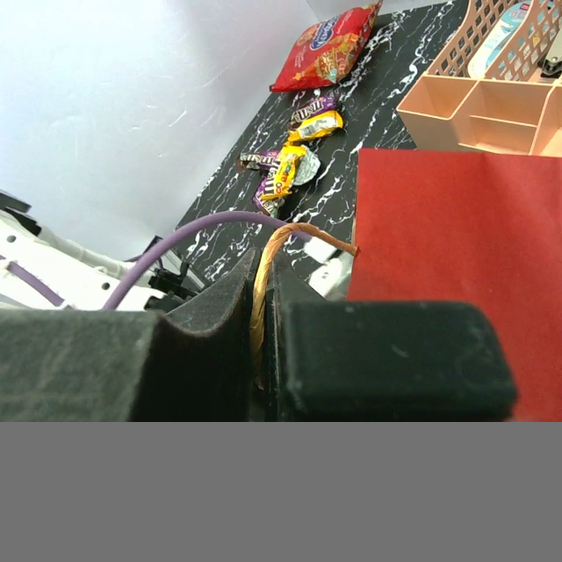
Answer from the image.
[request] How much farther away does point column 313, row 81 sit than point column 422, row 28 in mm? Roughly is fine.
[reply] 103
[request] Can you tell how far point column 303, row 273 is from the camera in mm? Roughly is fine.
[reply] 529
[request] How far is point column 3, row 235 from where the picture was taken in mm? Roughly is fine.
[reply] 289
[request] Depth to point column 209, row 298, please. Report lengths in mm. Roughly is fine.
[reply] 87
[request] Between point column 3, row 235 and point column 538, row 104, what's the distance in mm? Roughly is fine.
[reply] 541
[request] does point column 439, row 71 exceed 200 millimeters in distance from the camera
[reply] Yes
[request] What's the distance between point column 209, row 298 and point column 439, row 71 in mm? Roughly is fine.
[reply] 506
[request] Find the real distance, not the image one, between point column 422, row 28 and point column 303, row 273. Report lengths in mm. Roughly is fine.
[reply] 528
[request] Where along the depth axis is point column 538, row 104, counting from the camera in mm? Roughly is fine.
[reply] 373
